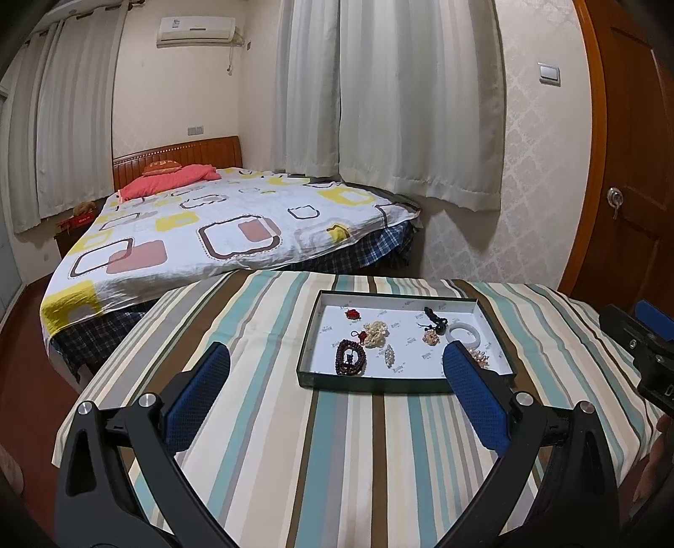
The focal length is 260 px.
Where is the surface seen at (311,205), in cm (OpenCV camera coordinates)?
(-10.3, -27.1, 102.8)

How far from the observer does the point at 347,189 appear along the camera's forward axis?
1.266 metres

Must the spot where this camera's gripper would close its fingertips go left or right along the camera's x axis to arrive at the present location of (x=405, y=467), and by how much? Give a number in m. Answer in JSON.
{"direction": "right", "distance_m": 0.079}

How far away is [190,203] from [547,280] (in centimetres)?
162.6

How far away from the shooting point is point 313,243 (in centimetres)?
85.6

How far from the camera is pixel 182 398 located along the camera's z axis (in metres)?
0.067

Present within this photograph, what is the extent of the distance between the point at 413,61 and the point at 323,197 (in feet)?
2.452

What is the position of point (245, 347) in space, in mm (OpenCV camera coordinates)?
(-153, 125, 400)

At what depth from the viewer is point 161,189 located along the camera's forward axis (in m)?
1.605

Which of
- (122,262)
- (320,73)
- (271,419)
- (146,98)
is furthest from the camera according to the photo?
(146,98)

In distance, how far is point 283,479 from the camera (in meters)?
0.214

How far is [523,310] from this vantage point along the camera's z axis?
1.579 feet

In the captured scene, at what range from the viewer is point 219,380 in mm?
93

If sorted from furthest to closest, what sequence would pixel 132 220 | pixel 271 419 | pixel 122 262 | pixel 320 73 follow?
pixel 320 73
pixel 132 220
pixel 122 262
pixel 271 419

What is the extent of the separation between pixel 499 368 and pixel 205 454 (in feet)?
1.485

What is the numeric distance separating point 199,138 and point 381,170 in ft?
6.942

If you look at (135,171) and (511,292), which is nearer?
(511,292)

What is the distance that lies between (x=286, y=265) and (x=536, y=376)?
27.98 inches

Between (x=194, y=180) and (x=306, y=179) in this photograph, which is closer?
(x=306, y=179)

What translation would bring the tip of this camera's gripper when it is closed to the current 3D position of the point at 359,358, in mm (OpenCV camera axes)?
(34, 96, 250)

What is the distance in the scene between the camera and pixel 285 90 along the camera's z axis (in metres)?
1.461

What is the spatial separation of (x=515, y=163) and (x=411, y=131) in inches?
17.50

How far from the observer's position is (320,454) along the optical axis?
0.248 m

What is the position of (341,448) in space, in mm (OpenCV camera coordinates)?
(4, 208, 255)

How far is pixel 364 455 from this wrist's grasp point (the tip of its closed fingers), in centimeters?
21.5

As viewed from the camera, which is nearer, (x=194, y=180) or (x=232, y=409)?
(x=232, y=409)

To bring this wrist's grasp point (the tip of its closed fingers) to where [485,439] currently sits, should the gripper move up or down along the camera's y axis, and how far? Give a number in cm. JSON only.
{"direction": "down", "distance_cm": 2.1}
